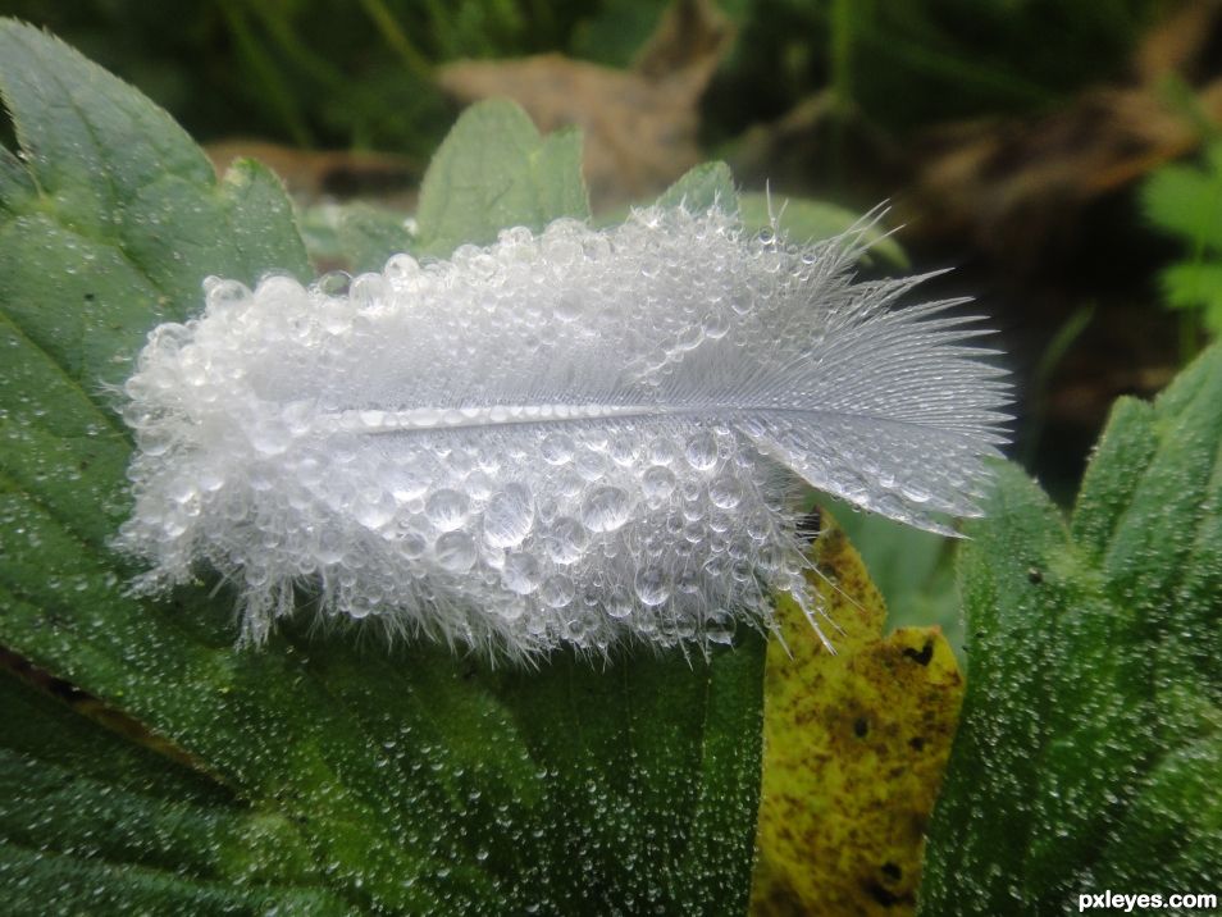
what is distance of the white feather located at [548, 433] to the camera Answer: Roughly 2.9 inches from the viewpoint.
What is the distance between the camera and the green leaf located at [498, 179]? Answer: Roughly 3.2 inches.
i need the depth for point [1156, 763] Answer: Roughly 2.8 inches.
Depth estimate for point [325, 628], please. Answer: The depth is 2.9 inches.
